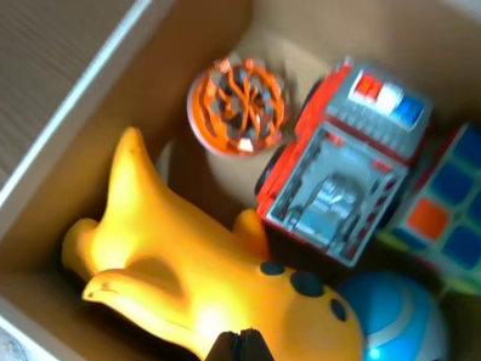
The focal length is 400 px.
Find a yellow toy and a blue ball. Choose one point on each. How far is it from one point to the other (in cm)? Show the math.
Yellow toy: at (182, 274), depth ≈ 15.5 cm
Blue ball: at (392, 303), depth ≈ 17.0 cm
Gap in the image plane ≈ 9.0 cm
Depth gap = 17.0 - 15.5 = 1.5 cm
Straight-line distance = √(gap in the image plane² + depth gap²) = √(9.0² + 1.5²) = 9.1 cm
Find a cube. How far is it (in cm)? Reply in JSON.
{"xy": [476, 220], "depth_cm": 16.7}
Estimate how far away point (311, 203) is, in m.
0.151
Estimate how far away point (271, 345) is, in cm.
13.7
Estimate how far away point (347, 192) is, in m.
0.154
